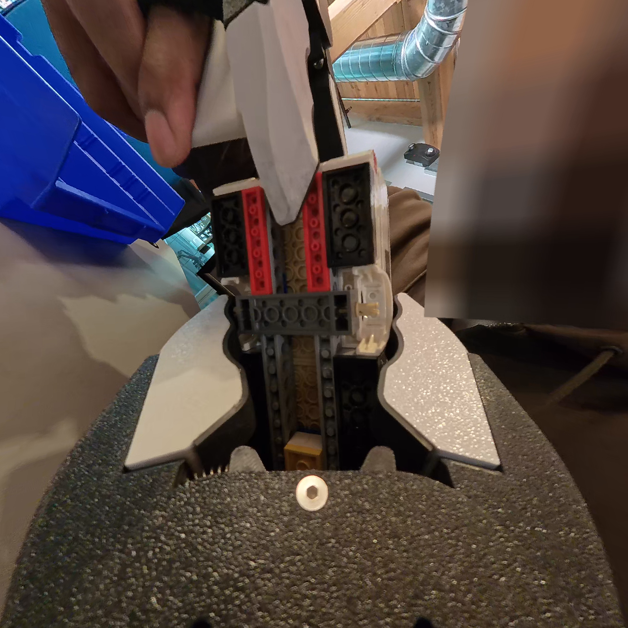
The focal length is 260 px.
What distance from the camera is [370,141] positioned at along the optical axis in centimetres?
308.0

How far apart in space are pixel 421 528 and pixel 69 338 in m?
0.219

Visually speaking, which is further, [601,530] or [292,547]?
[601,530]

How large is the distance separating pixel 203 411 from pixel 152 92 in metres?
0.103

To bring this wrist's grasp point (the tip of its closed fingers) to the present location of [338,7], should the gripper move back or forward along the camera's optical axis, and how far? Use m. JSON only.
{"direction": "forward", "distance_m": 1.319}

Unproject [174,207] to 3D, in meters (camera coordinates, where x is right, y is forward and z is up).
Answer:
(-0.211, 0.399, 0.161)

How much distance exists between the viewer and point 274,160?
80 millimetres

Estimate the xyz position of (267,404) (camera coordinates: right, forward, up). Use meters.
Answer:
(-0.019, 0.106, -0.036)

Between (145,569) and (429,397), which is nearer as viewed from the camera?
(145,569)

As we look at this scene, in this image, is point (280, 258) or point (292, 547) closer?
point (292, 547)

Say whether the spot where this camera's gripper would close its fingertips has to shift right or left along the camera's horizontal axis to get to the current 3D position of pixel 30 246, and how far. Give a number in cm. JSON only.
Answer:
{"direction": "left", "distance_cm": 22.6}

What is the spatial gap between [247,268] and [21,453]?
12.0 cm

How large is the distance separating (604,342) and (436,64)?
235.5cm

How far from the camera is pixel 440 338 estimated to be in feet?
0.310

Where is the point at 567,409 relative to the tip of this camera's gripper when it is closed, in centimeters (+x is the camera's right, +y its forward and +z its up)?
(16.9, 3.1, -7.3)

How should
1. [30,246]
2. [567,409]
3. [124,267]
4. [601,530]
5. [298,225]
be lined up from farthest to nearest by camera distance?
1. [124,267]
2. [30,246]
3. [567,409]
4. [601,530]
5. [298,225]

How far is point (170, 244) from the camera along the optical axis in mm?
3560

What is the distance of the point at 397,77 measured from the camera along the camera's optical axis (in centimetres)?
194.4

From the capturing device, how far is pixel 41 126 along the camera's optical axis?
188 mm

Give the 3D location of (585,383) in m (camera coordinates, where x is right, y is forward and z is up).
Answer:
(0.188, 0.183, -0.048)

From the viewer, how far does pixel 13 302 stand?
160 mm

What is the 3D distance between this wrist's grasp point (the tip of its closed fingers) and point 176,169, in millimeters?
137

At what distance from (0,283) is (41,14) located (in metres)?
0.784

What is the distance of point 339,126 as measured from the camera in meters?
0.151

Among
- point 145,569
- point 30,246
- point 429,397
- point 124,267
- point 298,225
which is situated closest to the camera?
point 145,569

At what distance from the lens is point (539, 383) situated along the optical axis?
19.4 centimetres
